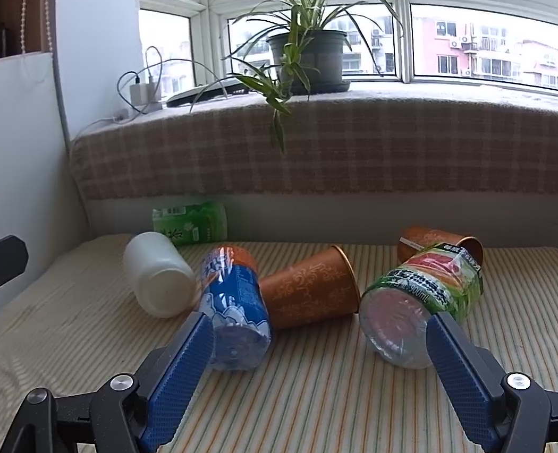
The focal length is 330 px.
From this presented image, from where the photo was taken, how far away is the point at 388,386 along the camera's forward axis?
0.757 ft

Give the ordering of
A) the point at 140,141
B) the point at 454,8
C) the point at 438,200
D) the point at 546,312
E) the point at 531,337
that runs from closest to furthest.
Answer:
1. the point at 531,337
2. the point at 546,312
3. the point at 438,200
4. the point at 140,141
5. the point at 454,8

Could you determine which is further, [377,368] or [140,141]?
[140,141]

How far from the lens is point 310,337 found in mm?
296

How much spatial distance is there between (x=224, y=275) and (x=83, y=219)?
50.4 centimetres

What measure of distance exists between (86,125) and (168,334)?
1.735ft

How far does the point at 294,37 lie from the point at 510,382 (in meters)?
0.456

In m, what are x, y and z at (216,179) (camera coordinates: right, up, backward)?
(-0.098, 0.073, -0.500)

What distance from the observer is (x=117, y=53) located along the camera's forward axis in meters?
0.649

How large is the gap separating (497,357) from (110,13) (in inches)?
37.37

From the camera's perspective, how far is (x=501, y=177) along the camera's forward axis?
0.380 meters

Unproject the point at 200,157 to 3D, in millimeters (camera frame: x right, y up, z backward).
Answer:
(-123, 105, -490)

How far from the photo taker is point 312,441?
0.198 m

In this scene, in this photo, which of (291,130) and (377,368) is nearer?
(377,368)

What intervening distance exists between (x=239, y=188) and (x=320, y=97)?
0.596ft

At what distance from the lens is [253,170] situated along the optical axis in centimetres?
48.0

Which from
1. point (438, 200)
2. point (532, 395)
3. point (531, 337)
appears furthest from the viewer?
point (438, 200)

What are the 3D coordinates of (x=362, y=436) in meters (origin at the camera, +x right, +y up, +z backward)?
(0.055, -0.152, -0.194)

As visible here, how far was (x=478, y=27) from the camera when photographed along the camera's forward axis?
0.873 m

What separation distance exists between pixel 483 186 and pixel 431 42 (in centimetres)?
87.0

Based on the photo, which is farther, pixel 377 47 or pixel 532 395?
pixel 377 47

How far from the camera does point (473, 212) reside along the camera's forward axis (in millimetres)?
415

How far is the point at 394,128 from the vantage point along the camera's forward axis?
0.397 m
